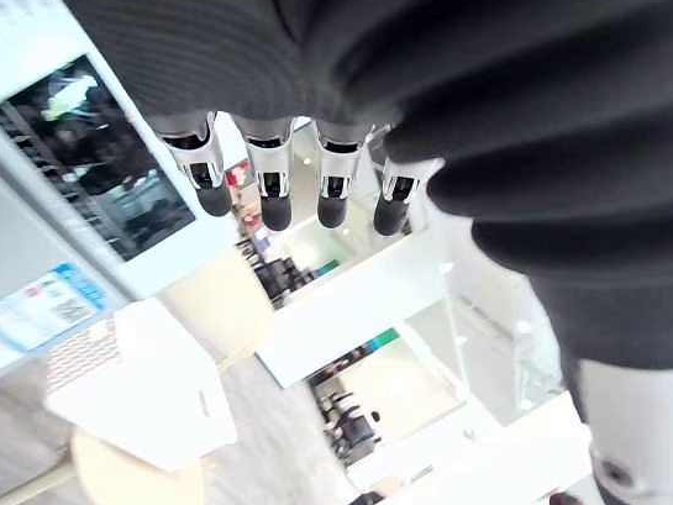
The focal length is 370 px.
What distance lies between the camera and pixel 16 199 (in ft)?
1.097

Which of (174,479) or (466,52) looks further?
(174,479)

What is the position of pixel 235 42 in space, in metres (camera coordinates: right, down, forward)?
(-0.019, -0.040, 0.074)

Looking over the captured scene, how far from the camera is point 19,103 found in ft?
0.998

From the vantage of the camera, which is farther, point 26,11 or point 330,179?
point 26,11

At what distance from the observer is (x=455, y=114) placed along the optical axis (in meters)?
0.063

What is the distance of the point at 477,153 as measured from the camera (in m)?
0.067

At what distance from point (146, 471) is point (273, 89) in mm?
1243

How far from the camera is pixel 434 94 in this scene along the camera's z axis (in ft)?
0.210

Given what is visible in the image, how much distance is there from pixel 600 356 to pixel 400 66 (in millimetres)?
98

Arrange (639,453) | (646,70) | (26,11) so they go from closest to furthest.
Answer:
1. (646,70)
2. (639,453)
3. (26,11)

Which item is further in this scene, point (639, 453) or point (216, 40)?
point (639, 453)

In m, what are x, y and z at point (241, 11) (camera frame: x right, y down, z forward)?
(-0.016, -0.042, 0.068)

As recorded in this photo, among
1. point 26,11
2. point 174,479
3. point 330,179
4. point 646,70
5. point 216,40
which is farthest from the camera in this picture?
point 174,479

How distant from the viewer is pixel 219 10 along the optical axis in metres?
0.068

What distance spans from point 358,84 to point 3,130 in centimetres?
36.8

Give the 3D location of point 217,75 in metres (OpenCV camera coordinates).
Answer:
(-0.025, -0.037, 0.082)

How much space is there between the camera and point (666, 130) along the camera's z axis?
0.200ft

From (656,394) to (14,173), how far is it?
0.440 metres

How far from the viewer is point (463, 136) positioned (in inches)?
2.54

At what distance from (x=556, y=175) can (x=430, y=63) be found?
0.028 m

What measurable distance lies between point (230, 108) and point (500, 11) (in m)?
0.062

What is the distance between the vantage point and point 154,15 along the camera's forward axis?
0.069 meters
